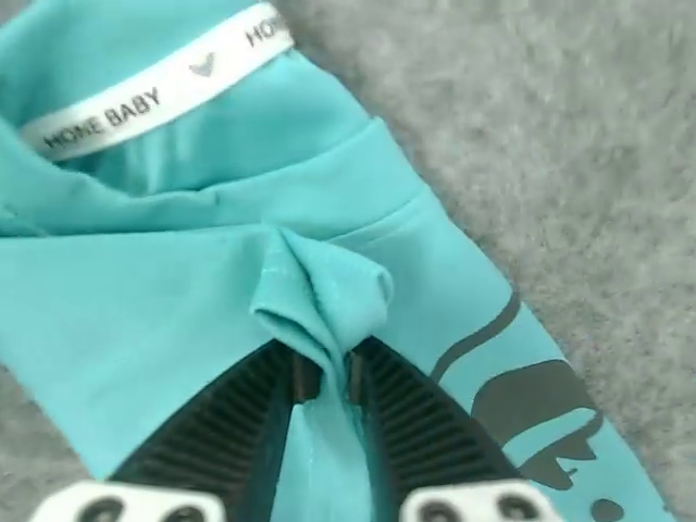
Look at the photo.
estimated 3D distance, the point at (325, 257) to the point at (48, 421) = 3.8in
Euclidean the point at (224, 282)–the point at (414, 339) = 2.1in
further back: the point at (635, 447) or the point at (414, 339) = the point at (635, 447)
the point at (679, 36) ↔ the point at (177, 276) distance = 5.7in
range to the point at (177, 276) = 4.7in
